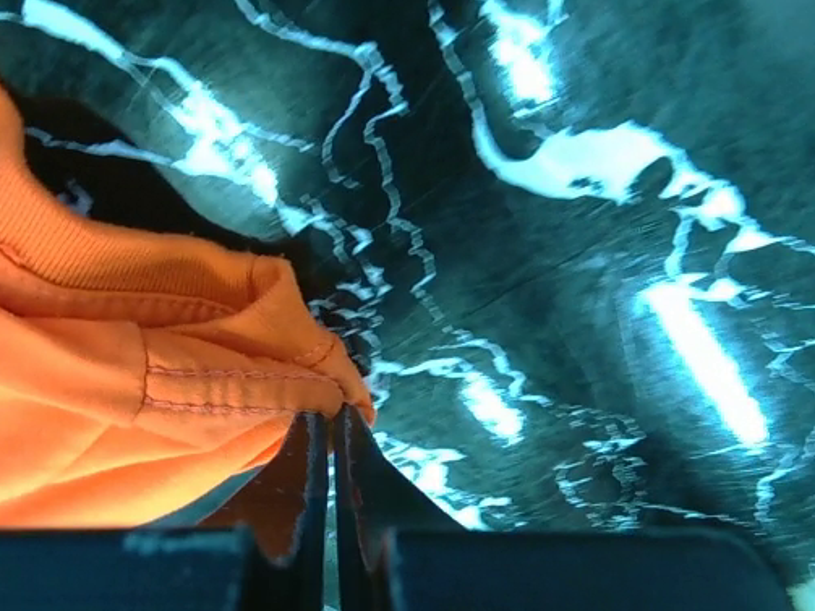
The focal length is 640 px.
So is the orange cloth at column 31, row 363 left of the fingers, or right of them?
left
